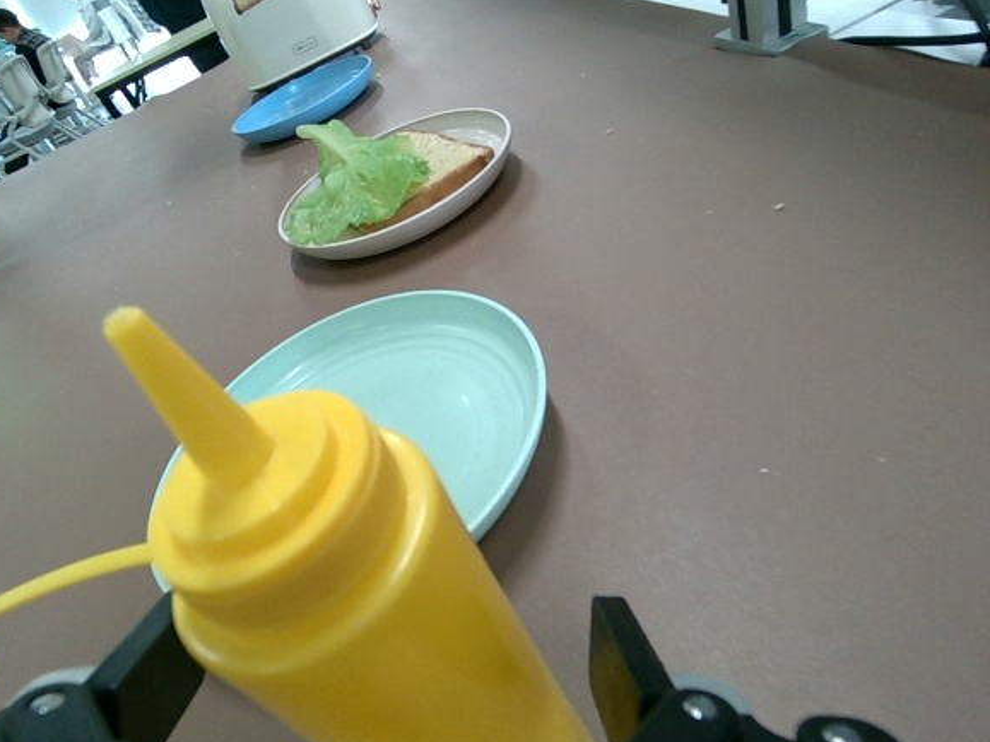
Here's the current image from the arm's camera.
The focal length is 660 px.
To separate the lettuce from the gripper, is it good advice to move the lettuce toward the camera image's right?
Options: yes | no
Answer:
no
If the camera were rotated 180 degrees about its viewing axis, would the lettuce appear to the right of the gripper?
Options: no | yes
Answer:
yes
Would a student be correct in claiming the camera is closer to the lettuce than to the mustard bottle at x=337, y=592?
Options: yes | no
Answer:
no
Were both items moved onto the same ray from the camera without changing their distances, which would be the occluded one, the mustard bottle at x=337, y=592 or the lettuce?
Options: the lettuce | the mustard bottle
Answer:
the lettuce
